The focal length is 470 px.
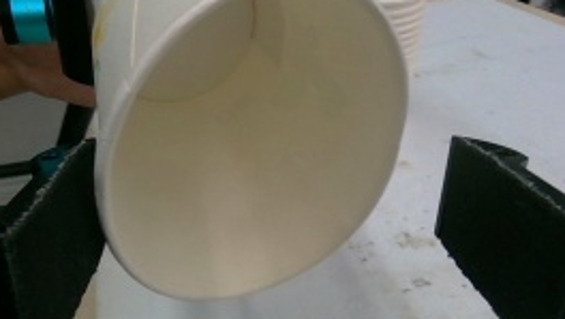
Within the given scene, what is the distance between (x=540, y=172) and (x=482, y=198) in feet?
0.846

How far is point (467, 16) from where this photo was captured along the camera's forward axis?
0.585 m

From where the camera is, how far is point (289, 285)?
0.784 ft

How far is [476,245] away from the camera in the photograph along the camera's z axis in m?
0.099

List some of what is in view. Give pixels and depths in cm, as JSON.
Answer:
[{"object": "held cup", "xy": [253, 118], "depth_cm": 15.4}]

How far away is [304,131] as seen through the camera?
0.141m

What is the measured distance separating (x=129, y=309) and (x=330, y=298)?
102 millimetres

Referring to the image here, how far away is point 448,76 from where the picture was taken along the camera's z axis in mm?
448

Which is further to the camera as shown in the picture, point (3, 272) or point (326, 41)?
point (326, 41)

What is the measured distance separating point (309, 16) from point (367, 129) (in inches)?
1.29

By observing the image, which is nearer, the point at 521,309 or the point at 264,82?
the point at 521,309

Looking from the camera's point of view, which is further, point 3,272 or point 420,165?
point 420,165

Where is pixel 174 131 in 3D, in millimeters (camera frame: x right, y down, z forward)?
(-35, -9, 147)

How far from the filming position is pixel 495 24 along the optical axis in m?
0.559

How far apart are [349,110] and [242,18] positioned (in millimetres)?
44

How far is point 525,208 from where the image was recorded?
8.4 cm

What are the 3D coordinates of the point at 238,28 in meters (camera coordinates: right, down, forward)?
(-0.014, -0.040, 0.144)

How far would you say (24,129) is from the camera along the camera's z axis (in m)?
1.810
